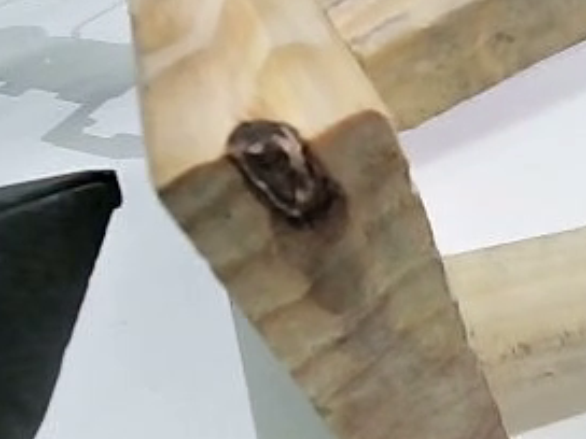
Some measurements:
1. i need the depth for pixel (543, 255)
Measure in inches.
8.0 inches
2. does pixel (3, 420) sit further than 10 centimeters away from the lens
no
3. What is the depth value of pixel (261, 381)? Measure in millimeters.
221 millimeters
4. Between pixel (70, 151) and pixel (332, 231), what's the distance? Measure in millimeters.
298 millimeters
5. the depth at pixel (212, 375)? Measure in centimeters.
22.7 centimeters
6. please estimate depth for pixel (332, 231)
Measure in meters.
0.077 meters
